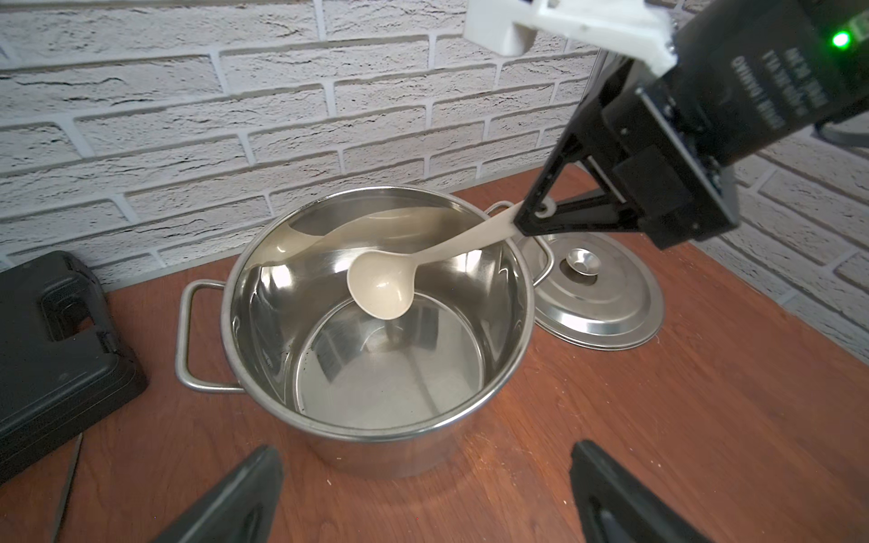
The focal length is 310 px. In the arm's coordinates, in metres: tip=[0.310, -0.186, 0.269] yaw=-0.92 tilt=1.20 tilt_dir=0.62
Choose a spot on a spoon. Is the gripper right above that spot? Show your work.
Spoon: pixel (381, 274)
Where the gripper would land: (407, 530)
Gap right in the image ≈ -0.041 m
Gap up in the image ≈ 0.210 m
Image right, in the arm's axes = (cos(yaw), sin(yaw)) = (cos(-0.92), sin(-0.92)) = (0.606, -0.796)
Image up, in the arm's axes = (-sin(yaw), cos(yaw)) = (0.796, 0.606)
Move = gap right × image right + gap up × image up = -0.041 × (0.606, -0.796) + 0.210 × (0.796, 0.606) = (0.142, 0.160) m
Target = tip + move = (0.310, -0.186) + (0.142, 0.160) = (0.452, -0.026) m
Distance to move = √(0.142² + 0.160²) = 0.214 m
Lined up (within 0.02 m)? 0.214 ≥ 0.02, so no
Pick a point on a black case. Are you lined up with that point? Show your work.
Black case: pixel (70, 374)
Where the gripper would land: (407, 530)
Gap right in the image ≈ -0.344 m
Gap up in the image ≈ 0.113 m
Image right, in the arm's axes = (cos(yaw), sin(yaw)) = (cos(-0.92), sin(-0.92)) = (0.606, -0.796)
Image up, in the arm's axes = (-sin(yaw), cos(yaw)) = (0.796, 0.606)
Move = gap right × image right + gap up × image up = -0.344 × (0.606, -0.796) + 0.113 × (0.796, 0.606) = (-0.119, 0.342) m
Target = tip + move = (0.310, -0.186) + (-0.119, 0.342) = (0.191, 0.156) m
Distance to move = √((-0.119)² + 0.342²) = 0.362 m
Lined up (within 0.02 m)? 0.362 ≥ 0.02, so no
